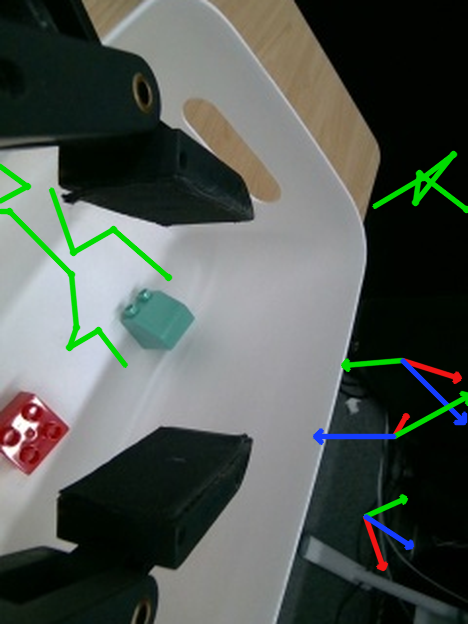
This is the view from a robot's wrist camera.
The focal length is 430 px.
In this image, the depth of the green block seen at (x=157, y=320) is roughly 29 cm.
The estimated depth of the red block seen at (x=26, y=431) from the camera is 23 cm.
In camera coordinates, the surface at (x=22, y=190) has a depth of 26 cm.
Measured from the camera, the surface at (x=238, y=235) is 31 cm away.
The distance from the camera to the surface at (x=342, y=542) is 161 cm.
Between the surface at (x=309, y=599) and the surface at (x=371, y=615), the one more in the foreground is the surface at (x=309, y=599).
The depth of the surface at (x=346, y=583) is 161 cm.
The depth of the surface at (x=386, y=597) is 177 cm.
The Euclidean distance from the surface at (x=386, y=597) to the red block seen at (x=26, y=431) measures 203 cm.
